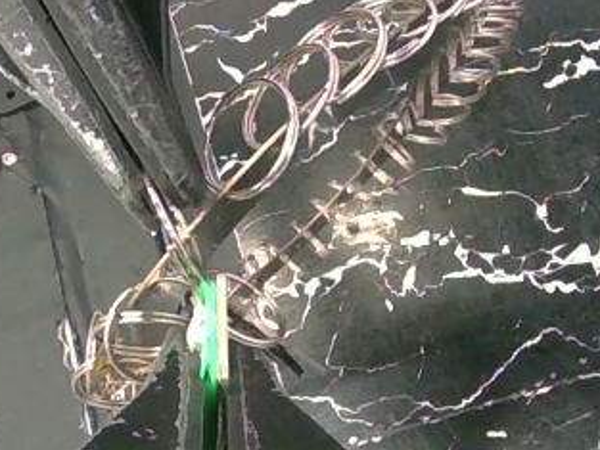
Operator: In this picture, how far from the camera is the point at <52, 267> (centimeters)?
Robot: about 41.4 cm
Operator: Assess if the point at <298, 223> is at a larger distance from the camera than the point at <104, 152>.
Robot: yes
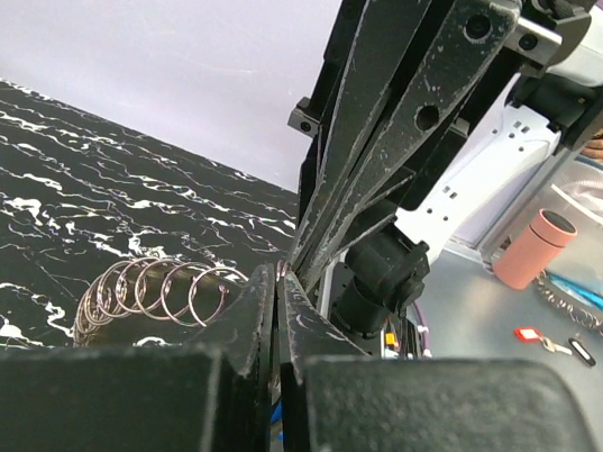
Operator: In this picture, how far from the camera is the point at <345, 350> (centimeters)?
Robot: about 7.9 cm
Operator: Assess if the point at <485, 15> is at a larger distance from the camera than the point at <375, 336>.
Robot: no
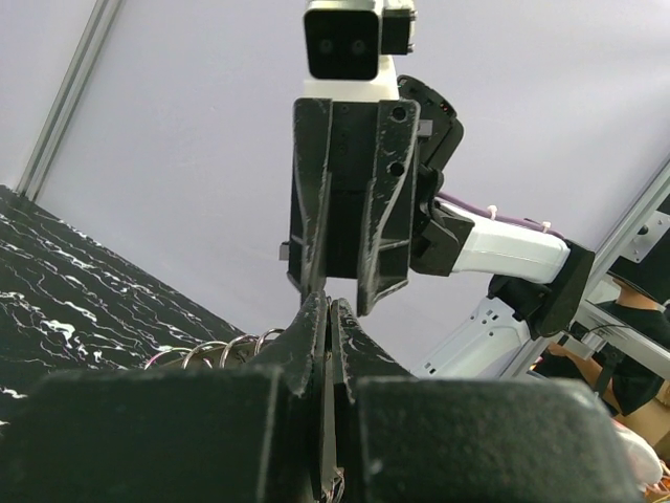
Operator: In this picture, how far from the camera is the point at <236, 174> (centimeters)?
Robot: about 79.7 cm
Operator: Assess if the point at <310, 96> is at a larger distance from the camera than the point at <82, 44>.
Robot: no
